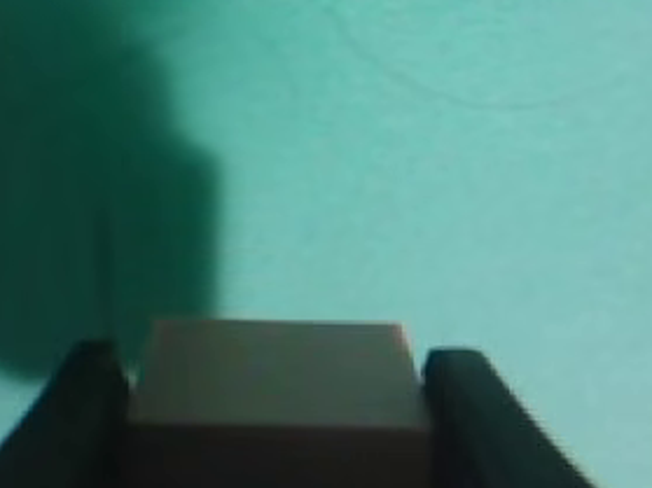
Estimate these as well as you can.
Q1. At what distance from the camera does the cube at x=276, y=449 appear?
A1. 10.9cm

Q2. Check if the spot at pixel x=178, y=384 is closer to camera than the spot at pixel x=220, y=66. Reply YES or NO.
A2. YES

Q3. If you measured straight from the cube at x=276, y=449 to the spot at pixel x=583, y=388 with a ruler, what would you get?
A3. 8.8cm

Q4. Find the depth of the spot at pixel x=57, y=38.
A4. 15.6cm

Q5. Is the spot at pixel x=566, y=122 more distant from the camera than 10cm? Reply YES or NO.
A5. YES

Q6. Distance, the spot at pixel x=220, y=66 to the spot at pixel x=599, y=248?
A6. 6.5cm

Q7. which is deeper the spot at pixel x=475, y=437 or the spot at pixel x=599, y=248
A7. The spot at pixel x=599, y=248

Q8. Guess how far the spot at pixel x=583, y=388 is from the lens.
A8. 18.5cm

